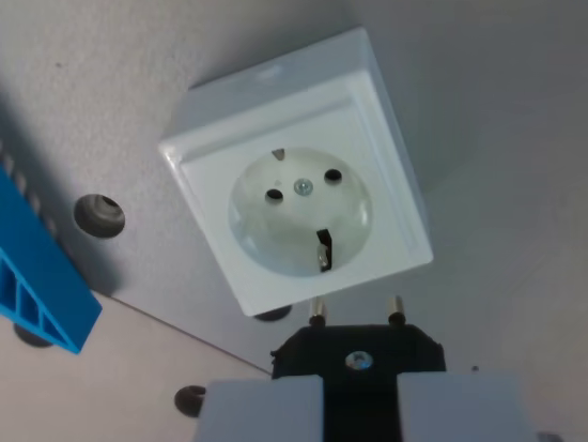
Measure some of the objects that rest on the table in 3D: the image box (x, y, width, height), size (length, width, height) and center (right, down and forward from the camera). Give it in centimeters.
white power socket: [159, 29, 274, 287], [6.0, 5.9, 5.0], [0.4, -1.7, 20.0] cm

